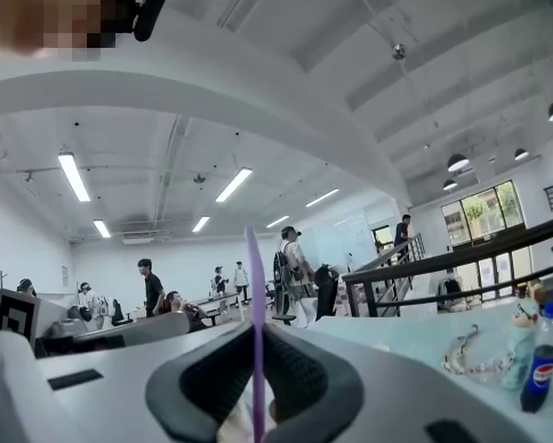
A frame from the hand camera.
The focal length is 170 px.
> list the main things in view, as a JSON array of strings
["gripper fingers", "people", "backpack", "table", "Pepsi bottle", "stair railing", "ceiling lights", "windows"]
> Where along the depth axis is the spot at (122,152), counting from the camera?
2.12 m or so.
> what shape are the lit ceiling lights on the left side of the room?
They're long, thin rectangles.
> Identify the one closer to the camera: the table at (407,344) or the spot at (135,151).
Closer: the table at (407,344)
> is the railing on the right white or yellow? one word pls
Black
